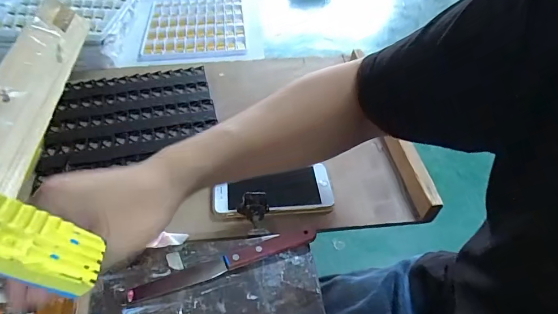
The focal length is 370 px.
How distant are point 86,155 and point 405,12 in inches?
95.97

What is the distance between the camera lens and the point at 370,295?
43.1 cm

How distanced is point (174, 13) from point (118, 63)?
0.242m

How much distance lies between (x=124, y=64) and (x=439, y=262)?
628 millimetres

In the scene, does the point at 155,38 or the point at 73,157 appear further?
the point at 155,38

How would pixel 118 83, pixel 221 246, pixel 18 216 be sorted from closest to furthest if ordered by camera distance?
pixel 18 216
pixel 221 246
pixel 118 83

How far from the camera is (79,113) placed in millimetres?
588

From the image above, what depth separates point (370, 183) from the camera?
1.697ft

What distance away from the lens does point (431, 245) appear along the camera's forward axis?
0.520 metres

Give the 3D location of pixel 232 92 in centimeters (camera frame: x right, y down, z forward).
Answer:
(-8.2, -11.3, 64.9)

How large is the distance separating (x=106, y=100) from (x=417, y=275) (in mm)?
546

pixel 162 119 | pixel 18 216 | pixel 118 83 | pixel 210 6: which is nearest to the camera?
pixel 18 216

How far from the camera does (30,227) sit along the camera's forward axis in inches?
4.24

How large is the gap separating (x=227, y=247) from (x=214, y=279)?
36 mm

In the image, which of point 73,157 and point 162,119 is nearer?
point 73,157

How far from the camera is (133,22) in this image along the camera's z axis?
813 mm

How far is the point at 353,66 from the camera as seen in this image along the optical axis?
1.283 ft

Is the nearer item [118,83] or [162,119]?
[162,119]

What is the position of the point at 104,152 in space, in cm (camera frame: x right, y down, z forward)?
(-25.7, -0.7, 53.1)

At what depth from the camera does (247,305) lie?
1.056 ft

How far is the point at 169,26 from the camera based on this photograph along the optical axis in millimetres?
818

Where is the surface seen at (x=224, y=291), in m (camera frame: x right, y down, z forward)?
(-0.050, 0.122, 0.329)
